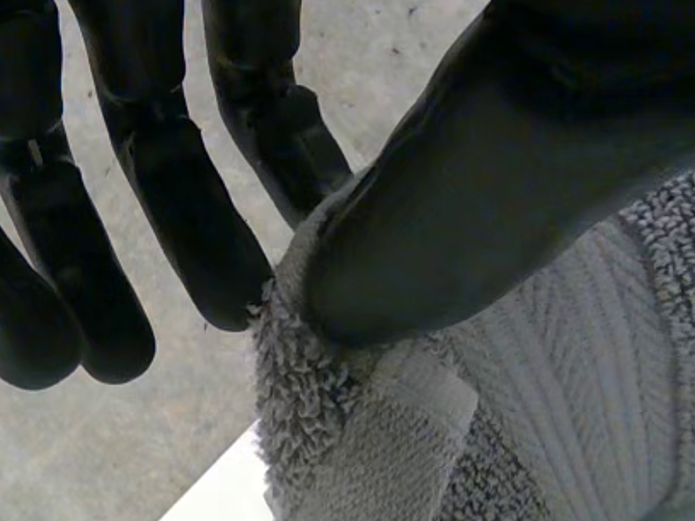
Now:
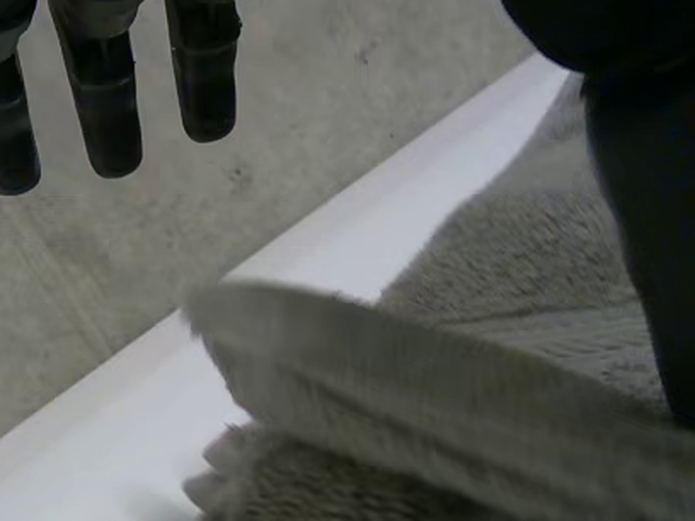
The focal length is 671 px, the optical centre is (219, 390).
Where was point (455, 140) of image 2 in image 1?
out of view
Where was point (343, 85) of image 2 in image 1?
out of view
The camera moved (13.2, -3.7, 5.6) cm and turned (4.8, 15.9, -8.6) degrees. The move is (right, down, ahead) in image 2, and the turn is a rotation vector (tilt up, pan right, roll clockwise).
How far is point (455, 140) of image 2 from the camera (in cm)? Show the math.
Match in image 1: out of view, so can't triangulate
Depth by eye ≈ 67.3 cm
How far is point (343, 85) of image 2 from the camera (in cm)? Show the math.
Match in image 1: out of view, so can't triangulate
Depth by eye ≈ 70.8 cm
